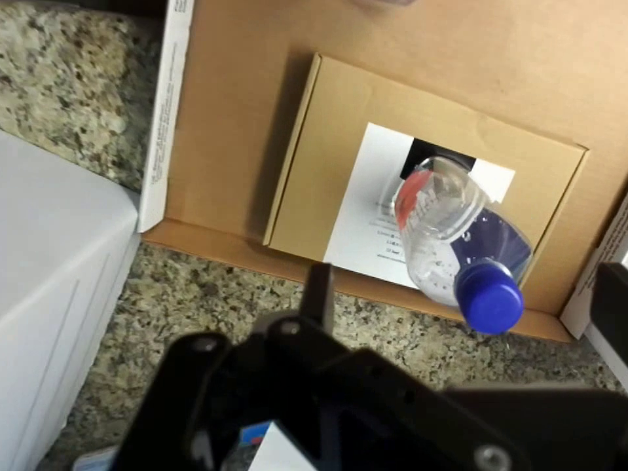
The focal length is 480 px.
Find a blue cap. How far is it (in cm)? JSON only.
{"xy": [488, 296], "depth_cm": 22.8}
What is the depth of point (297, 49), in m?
0.373
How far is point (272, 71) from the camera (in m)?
0.378
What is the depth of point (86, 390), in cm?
49.5
